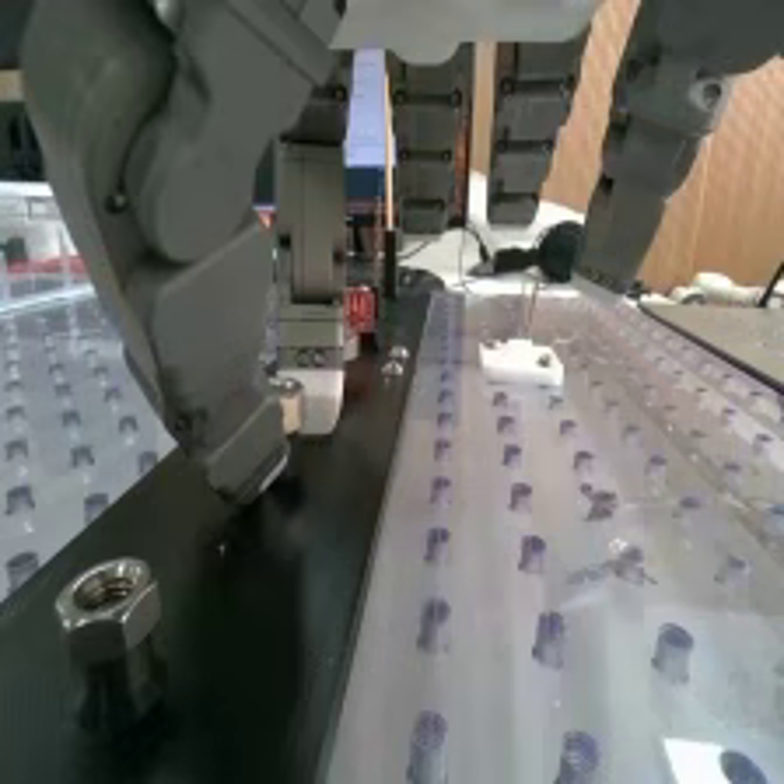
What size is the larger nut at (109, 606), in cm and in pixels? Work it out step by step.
True size ≈ 1.3 cm
Opposite edges: (97, 569), (124, 652)
Size in the image = √((124 − 97)² + (652 − 569)²) = 87 px
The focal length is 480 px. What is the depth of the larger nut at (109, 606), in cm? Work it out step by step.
Distance from the camera = focal length × true size ÷ size in the image = 480 × 1.3 ÷ 87 = 7.2 cm
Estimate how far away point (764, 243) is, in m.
2.51
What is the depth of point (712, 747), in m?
0.08
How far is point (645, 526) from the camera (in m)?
0.13
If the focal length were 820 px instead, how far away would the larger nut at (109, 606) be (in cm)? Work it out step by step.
Distance from the camera = focal length × true size ÷ size in the image = 820 × 1.3 ÷ 87 = 12.3 cm
